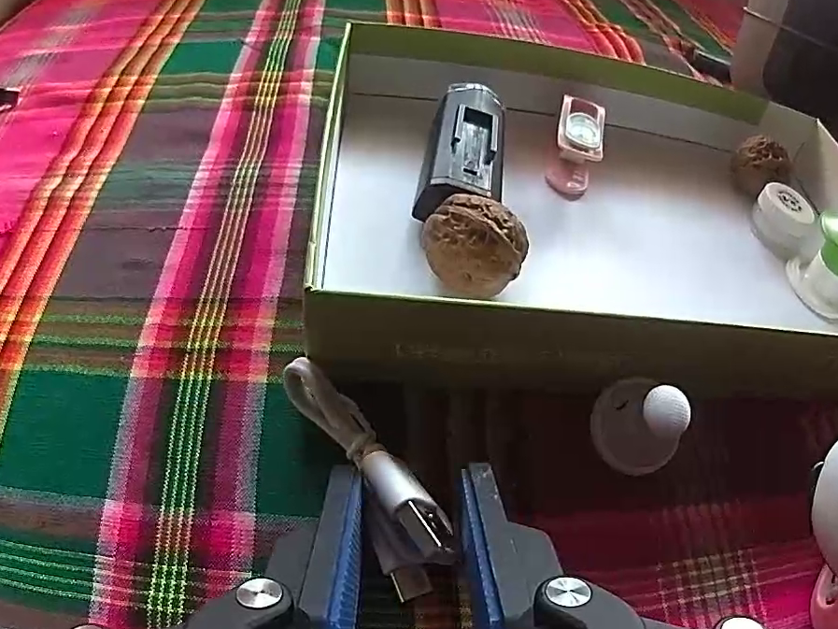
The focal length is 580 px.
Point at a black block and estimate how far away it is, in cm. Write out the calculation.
Location: (461, 149)
Endpoints: (428, 147), (501, 165)
Apparent span = sqrt((501 - 428)^2 + (165 - 147)^2) = 75 px
Real span: about 2.5 cm
Depth = focal length * real span / apparent span = 580 * 2.5 / 75 = 19.3 cm
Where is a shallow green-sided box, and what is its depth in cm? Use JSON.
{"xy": [596, 344], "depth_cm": 13.5}
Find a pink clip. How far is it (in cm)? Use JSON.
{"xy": [575, 138], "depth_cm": 19.3}
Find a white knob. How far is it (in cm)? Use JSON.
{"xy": [644, 424], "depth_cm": 13.3}
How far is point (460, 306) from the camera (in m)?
0.124
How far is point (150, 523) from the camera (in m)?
0.122
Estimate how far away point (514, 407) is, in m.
0.153
